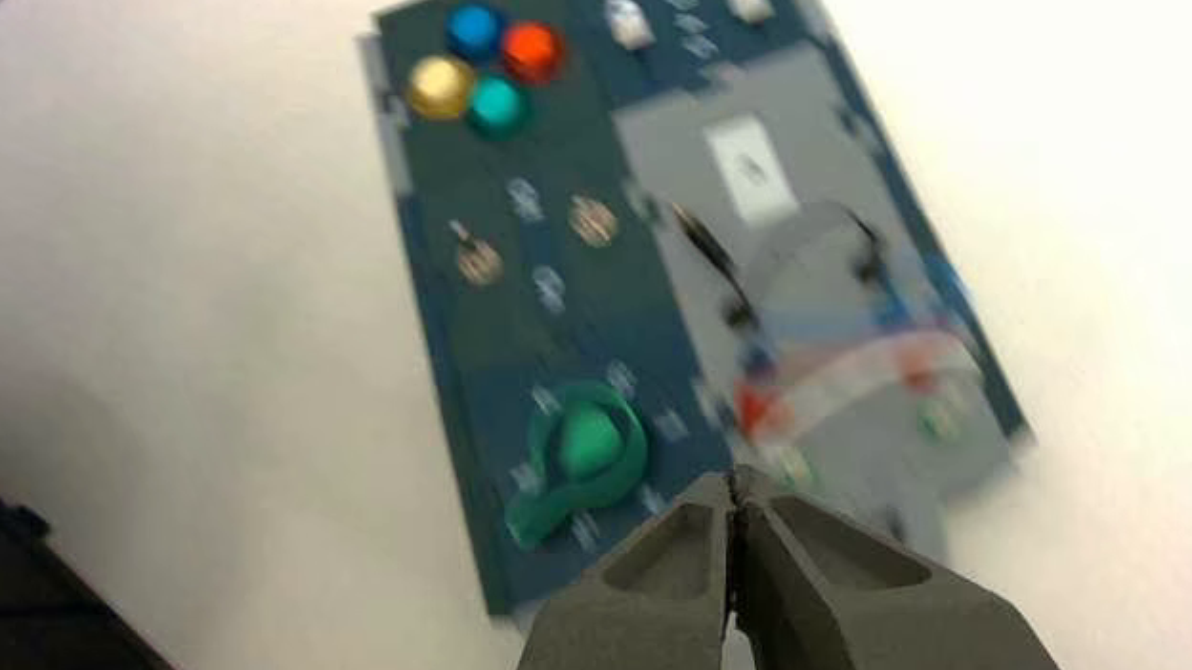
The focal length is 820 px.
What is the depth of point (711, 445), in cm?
32.2
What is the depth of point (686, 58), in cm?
37.9
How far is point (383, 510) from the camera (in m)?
0.419
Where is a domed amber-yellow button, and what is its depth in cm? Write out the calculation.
Pixel: (440, 84)
Endpoints: (407, 87), (470, 87)
Size in the image = 470 - 407 = 63 px
Physical size ≈ 3.1 cm
Distance from the camera = focal length × physical size / size in the image = 820 × 3.1 / 63 = 40.3 cm
